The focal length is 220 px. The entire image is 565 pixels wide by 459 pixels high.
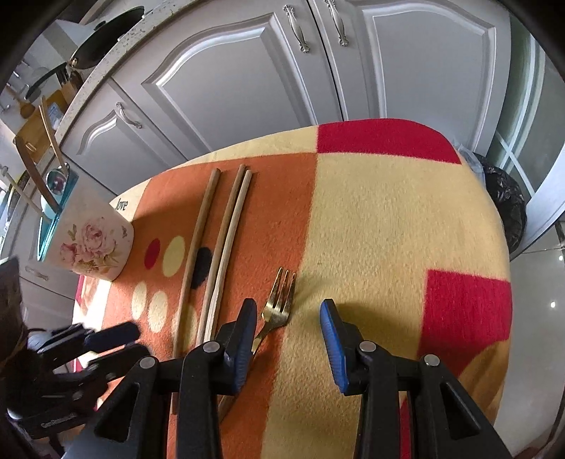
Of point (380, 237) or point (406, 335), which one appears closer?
point (406, 335)

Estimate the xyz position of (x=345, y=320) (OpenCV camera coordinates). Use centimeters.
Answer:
(3.6, 4.1, 12.1)

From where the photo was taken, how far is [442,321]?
0.098 meters

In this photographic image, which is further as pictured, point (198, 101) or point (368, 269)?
point (198, 101)

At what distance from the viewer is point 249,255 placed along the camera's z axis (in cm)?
16.1

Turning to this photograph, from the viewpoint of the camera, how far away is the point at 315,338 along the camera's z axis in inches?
4.83

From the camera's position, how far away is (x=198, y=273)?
0.172m

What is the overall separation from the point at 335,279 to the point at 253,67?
0.419m

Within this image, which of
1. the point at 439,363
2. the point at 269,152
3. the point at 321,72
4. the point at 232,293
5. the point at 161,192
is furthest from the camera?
the point at 321,72

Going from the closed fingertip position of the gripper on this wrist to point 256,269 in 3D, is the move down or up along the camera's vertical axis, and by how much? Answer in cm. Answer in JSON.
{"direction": "up", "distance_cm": 2.3}

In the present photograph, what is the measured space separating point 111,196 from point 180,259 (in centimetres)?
82.2

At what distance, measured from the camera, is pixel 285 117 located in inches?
16.69

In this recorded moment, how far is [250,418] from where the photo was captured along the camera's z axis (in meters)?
0.113

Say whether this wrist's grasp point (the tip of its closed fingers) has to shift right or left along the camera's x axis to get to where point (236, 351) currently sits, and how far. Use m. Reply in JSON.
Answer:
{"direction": "left", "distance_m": 0.020}

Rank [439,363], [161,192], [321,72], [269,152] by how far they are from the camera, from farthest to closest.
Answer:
[321,72], [161,192], [269,152], [439,363]

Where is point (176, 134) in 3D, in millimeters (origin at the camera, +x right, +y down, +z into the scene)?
(-284, -304, 459)

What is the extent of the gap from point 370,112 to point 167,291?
1.628ft

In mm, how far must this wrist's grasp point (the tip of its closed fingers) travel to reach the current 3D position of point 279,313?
7

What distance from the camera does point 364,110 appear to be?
381mm

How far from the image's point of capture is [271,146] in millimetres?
203

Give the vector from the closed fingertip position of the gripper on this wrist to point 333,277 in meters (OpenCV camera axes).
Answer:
(0.030, -0.019, 0.004)

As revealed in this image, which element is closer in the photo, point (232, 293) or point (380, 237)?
point (380, 237)

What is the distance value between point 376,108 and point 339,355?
48.9 cm

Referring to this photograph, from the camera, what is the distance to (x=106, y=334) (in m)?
0.120

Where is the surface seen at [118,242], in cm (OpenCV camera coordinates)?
(-20.3, -1.0, 20.8)

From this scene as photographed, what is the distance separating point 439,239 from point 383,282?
1.96 inches

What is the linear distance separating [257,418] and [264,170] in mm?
202
